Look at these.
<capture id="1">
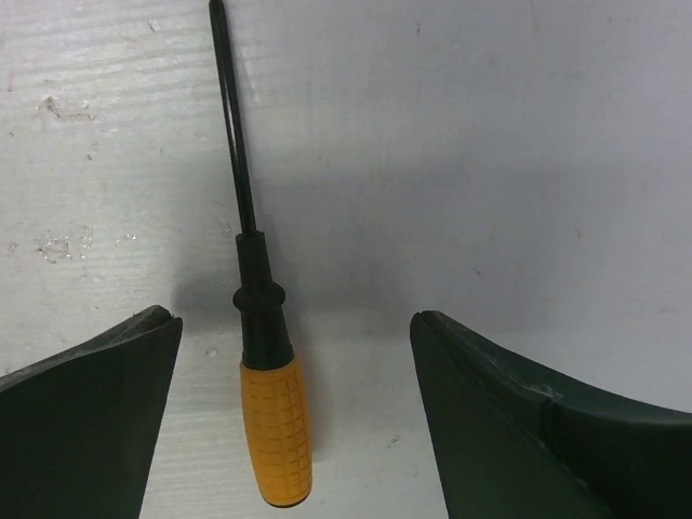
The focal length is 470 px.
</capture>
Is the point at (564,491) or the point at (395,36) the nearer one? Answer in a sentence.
That would be the point at (564,491).
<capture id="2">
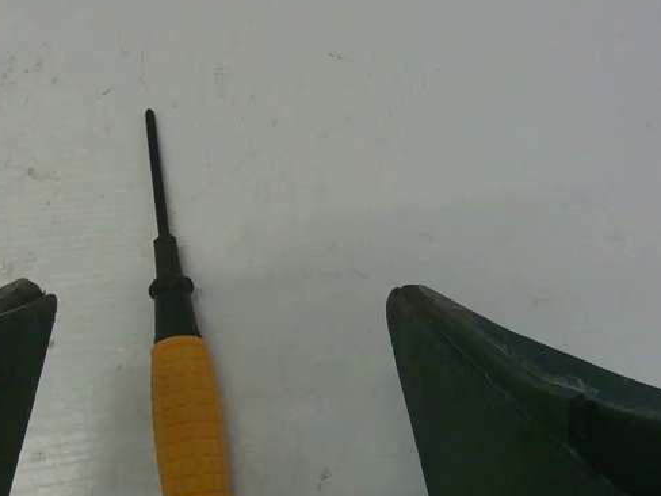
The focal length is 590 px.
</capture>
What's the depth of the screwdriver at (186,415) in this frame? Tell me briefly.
Maybe 17.8 cm.
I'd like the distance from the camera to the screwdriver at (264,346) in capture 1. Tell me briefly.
Estimated at 14.5 cm.
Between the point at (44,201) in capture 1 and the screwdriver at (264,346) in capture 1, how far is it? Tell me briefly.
Somewhere around 8.1 cm.
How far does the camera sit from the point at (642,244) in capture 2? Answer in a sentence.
It's roughly 25.4 cm from the lens.
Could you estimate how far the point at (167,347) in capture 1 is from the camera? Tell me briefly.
Roughly 13.6 cm from the viewpoint.
